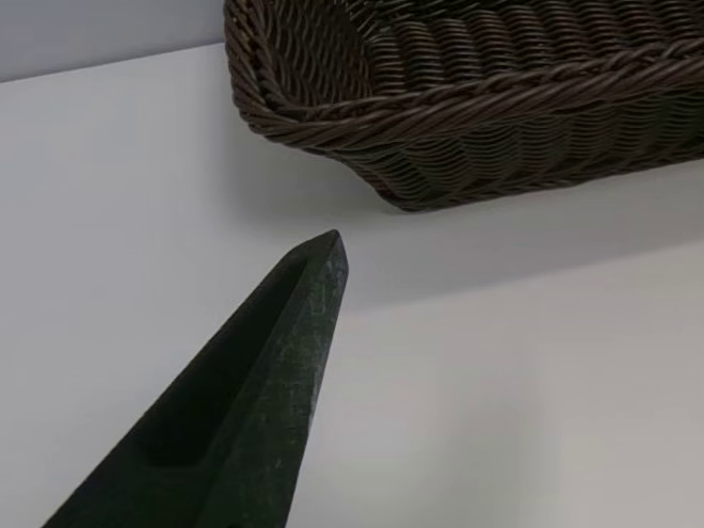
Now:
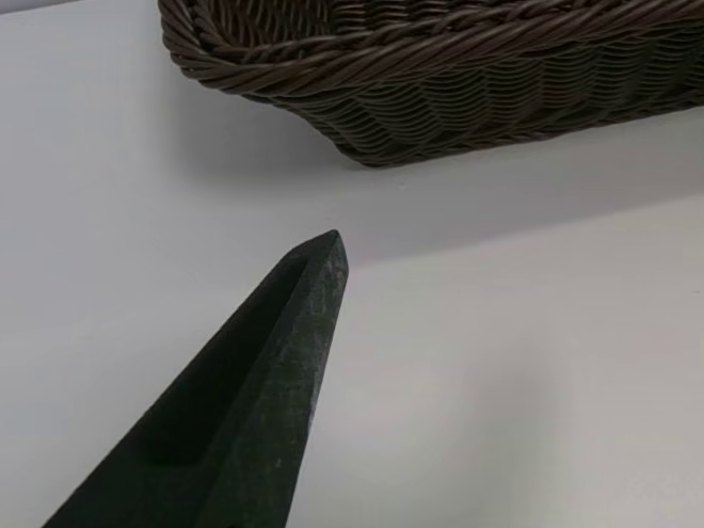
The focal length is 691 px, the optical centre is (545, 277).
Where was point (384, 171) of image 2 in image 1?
[420, 215]
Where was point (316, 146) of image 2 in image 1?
[358, 192]
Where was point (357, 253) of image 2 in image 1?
[396, 291]
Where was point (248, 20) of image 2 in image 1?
[302, 79]
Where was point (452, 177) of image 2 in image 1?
[484, 221]
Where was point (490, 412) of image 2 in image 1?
[520, 440]
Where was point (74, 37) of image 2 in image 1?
[133, 91]
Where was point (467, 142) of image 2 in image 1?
[498, 189]
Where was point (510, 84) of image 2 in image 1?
[541, 138]
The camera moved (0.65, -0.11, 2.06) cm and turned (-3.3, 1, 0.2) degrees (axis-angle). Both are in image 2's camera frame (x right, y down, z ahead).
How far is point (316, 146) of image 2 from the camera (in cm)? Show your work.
Match in image 1: (358, 192)
Lens distortion: small
Corrected for the turn = (358, 192) rotated by (3.3, -1, -0.2) degrees = (343, 151)
Parallax in x = 343 - 316 = 27 px
Pixels from centre = 343 - 545 = -202 px
Depth = (focal length * move right - pixels from centre * move ahead) / parallax = (691 * 0.65 - (-202) * 2.06) / 27 = (449.15 - (-416.12)) / 27 = 865.27 / 27 = 32.0 cm
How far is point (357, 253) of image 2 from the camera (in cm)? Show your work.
Match in image 1: (396, 291)
Lens distortion: small
Corrected for the turn = (396, 291) rotated by (3.3, -1, -0.2) degrees = (383, 252)
Parallax in x = 383 - 357 = 26 px
Pixels from centre = 383 - 545 = -162 px
Depth = (focal length * move right - pixels from centre * move ahead) / parallax = (691 * 0.65 - (-162) * 2.06) / 26 = (449.15 - (-333.72)) / 26 = 782.87 / 26 = 30.1 cm
